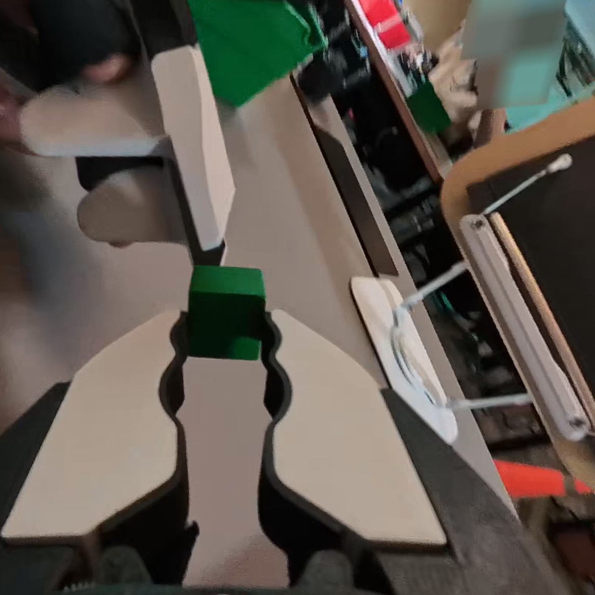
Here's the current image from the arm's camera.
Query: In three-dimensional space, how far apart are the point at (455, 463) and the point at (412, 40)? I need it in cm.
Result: 229.7 cm
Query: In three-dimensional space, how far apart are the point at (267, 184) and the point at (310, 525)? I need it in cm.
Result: 40.3 cm
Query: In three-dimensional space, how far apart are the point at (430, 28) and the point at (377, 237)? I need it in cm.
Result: 165.8 cm
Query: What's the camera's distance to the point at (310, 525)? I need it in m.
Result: 0.066 m.
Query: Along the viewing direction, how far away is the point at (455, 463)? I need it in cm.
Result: The camera is 8.1 cm from the point at (455, 463).
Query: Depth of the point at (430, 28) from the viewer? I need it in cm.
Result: About 194.4 cm from the camera.
